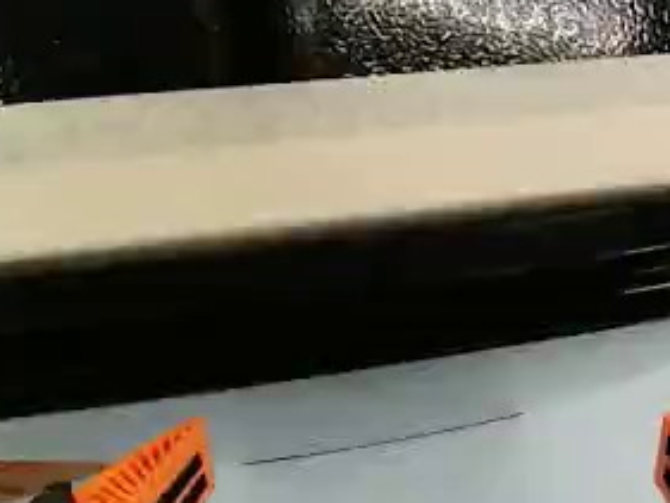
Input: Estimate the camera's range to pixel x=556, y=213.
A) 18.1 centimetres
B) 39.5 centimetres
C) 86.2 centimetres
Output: A) 18.1 centimetres
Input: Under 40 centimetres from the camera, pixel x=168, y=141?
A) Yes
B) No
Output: A) Yes
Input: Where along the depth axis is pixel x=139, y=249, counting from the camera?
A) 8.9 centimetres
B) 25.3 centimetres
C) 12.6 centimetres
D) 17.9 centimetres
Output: D) 17.9 centimetres
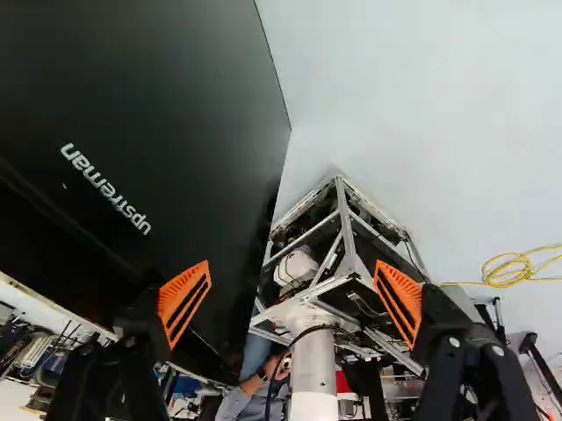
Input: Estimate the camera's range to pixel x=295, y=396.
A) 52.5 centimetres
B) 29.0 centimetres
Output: A) 52.5 centimetres
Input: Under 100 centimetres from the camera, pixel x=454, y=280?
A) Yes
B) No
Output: B) No
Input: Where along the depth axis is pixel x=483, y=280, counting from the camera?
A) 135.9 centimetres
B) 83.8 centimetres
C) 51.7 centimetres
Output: A) 135.9 centimetres
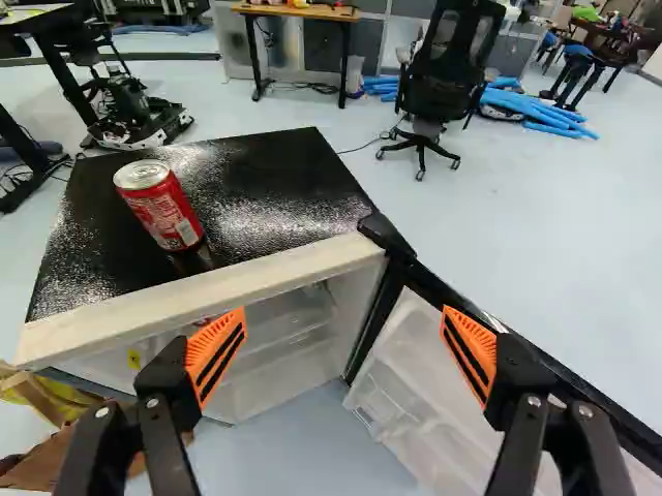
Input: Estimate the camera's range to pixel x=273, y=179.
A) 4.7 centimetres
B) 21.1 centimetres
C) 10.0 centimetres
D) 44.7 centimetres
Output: D) 44.7 centimetres
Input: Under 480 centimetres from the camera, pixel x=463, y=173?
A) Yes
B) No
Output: A) Yes
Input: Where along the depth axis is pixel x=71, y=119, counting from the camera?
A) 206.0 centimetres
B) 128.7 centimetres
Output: A) 206.0 centimetres
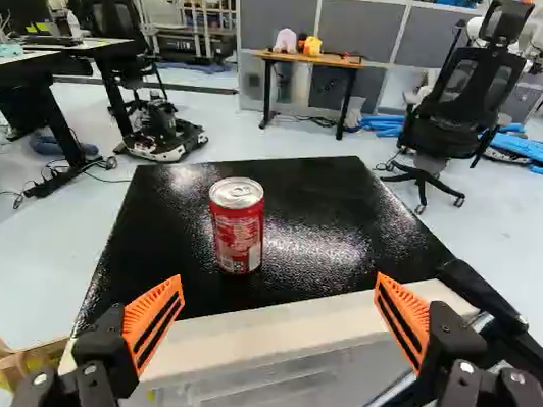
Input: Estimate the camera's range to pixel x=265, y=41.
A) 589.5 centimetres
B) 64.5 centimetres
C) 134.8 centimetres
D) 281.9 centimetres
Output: D) 281.9 centimetres
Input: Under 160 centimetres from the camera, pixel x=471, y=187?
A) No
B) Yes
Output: A) No
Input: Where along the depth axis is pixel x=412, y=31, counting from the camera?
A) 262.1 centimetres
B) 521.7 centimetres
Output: A) 262.1 centimetres
